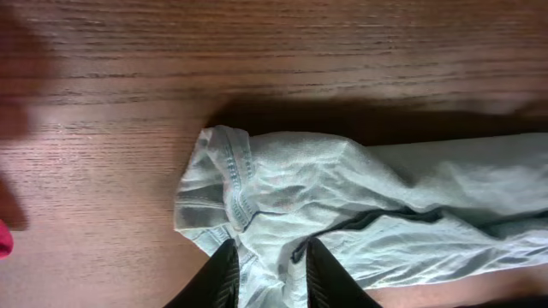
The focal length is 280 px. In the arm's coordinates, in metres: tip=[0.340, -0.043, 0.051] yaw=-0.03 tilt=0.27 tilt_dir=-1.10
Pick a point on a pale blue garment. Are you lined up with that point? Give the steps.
Pale blue garment: at (360, 192)
Spot straight below the gripper: (261, 170)
Gap right in the picture: about 0.054 m
Gap up in the picture: about -0.024 m
Picture right, in the arm's axes = (cos(yaw), sin(yaw)) = (cos(-0.03), sin(-0.03)) = (1.000, -0.030)
Picture up, in the arm's axes = (-sin(yaw), cos(yaw)) = (0.030, 1.000)
Move = gap right * picture right + gap up * picture up = 0.054 * (1.000, -0.030) + (-0.024) * (0.030, 1.000) = (0.053, -0.026) m
New position = tip + move = (0.340, -0.043) + (0.053, -0.026) = (0.393, -0.069) m
Length of the move = sqrt(0.053^2 + (-0.026)^2) = 0.059 m
Lined up (within 0.02 m)? 0.059 >= 0.02, so no
